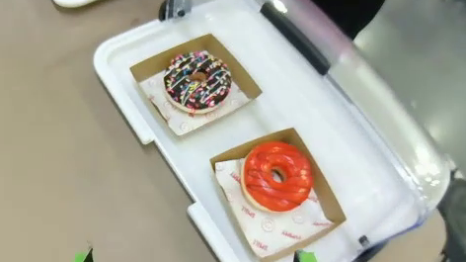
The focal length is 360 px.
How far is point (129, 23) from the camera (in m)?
0.563
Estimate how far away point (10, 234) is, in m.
0.411
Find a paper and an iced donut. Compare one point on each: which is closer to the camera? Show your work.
Paper: at (271, 232), depth ≈ 42.8 cm
Iced donut: at (197, 79), depth ≈ 49.2 cm
Compare the depths: 42.8 < 49.2
Answer: paper
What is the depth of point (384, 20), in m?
1.997
